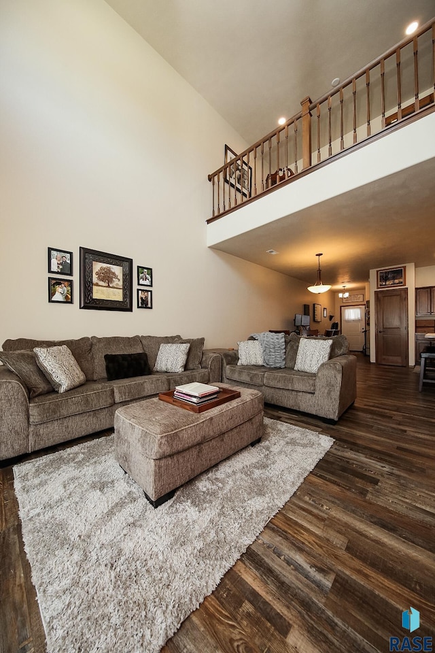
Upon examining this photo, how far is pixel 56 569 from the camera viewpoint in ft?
3.18

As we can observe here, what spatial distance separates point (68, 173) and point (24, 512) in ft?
10.7

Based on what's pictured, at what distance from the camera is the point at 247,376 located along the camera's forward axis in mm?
3188

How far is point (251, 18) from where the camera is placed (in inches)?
132

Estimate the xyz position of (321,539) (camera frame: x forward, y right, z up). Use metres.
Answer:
(1.13, 0.49, -1.00)

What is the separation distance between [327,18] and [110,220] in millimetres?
4132

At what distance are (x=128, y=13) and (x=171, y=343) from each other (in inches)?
181

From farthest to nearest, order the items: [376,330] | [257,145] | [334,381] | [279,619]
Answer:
[376,330] > [257,145] > [334,381] > [279,619]

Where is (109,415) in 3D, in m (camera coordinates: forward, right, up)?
(2.30, -1.03, -0.86)

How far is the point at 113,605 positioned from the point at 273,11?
5.94 meters

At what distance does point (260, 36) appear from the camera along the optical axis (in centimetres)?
356

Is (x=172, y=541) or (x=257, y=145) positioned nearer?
(x=172, y=541)

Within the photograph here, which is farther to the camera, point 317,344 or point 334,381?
point 317,344

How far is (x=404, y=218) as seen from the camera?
3.48 meters

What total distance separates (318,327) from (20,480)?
9077mm

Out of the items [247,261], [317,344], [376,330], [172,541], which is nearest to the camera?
[172,541]

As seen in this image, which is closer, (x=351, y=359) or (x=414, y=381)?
(x=351, y=359)

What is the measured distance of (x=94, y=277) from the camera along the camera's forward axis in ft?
9.87

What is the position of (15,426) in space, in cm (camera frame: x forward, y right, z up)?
(178, -149, -74)

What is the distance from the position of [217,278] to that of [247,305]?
1.14m

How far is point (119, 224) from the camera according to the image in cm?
325

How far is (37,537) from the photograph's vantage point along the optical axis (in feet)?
3.69

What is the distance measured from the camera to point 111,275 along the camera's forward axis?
10.4 ft
